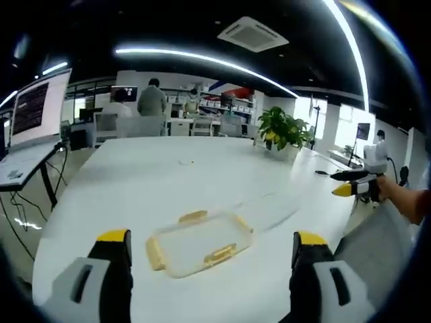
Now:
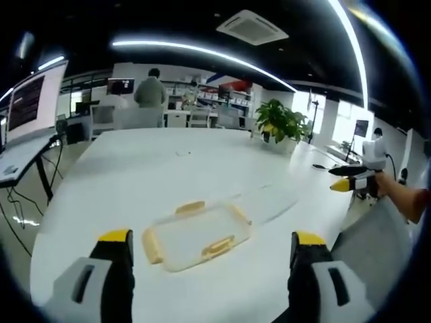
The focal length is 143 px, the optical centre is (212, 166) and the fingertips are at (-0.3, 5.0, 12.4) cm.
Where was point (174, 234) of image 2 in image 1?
[177, 242]
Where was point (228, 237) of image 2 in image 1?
[230, 245]
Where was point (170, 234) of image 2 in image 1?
[173, 242]
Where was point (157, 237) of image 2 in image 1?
[160, 245]
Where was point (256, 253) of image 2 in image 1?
[258, 260]
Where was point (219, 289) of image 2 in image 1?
[221, 294]
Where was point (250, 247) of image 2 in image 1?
[251, 254]
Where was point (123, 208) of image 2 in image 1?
[126, 215]
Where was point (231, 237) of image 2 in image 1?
[233, 245]
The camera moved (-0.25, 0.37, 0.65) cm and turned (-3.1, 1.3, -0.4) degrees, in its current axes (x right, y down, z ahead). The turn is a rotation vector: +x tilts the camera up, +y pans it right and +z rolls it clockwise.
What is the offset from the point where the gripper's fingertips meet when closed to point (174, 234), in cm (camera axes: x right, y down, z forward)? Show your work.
In image 1: (177, 242)
Lens distortion: too large to triangulate
Depth by eye ≈ 22.5 cm
Right of the camera ≈ -6.7 cm
Down from the camera ≈ 11.9 cm
From the fingertips = (right, down, depth) − fingertips = (-6.7, 11.9, 22.5) − (-0.3, 5.0, 12.4) = (-6.4, 6.9, 10.1) cm
Between the fingers? no
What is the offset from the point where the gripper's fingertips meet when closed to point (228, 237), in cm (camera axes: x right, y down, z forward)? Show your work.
In image 1: (230, 245)
Lens distortion: too large to triangulate
Depth by eye ≈ 22.3 cm
Right of the camera ≈ 2.7 cm
Down from the camera ≈ 12.2 cm
From the fingertips = (right, down, depth) − fingertips = (2.7, 12.2, 22.3) − (-0.3, 5.0, 12.4) = (3.0, 7.2, 9.9) cm
Between the fingers? no
